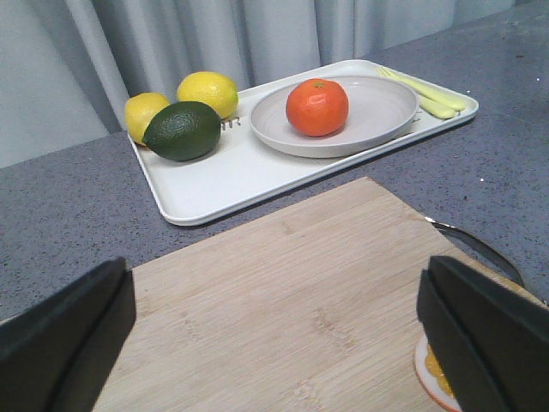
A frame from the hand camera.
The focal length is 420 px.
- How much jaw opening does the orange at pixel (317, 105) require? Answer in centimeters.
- 6.8 centimeters
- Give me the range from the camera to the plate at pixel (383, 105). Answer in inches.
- 21.0 inches
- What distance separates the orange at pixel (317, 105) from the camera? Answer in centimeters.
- 45.2 centimeters
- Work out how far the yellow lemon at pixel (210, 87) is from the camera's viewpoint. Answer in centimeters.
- 52.6 centimeters
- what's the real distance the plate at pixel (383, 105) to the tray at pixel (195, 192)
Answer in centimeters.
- 26.6 centimeters
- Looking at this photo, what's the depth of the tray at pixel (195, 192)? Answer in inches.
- 16.9 inches
